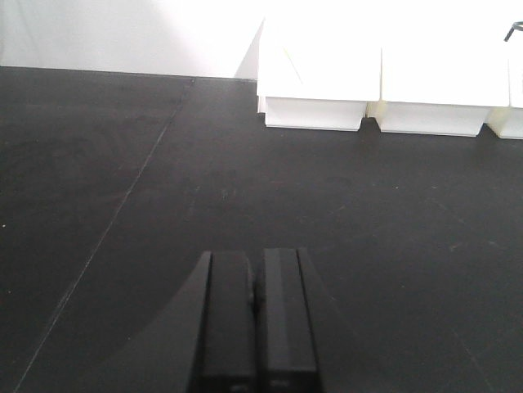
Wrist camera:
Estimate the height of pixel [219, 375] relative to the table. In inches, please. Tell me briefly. Relative to the table, the height of pixel [219, 375] is 6.7 inches.
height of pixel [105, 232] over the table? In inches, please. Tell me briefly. Measured up from the table, pixel [105, 232] is at 0.0 inches.
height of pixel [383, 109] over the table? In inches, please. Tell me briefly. Pixel [383, 109] is 1.4 inches above the table.
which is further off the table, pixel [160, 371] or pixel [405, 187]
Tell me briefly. Of pixel [160, 371] and pixel [405, 187], pixel [160, 371] is higher.
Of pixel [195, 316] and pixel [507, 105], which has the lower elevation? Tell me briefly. The one that's lower is pixel [507, 105].
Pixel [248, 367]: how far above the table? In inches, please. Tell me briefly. Pixel [248, 367] is 6.7 inches above the table.
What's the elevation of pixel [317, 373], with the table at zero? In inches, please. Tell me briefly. Relative to the table, the height of pixel [317, 373] is 6.8 inches.
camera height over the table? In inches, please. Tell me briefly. The camera is 9.3 inches above the table.
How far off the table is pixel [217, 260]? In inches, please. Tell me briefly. Relative to the table, the height of pixel [217, 260] is 6.4 inches.
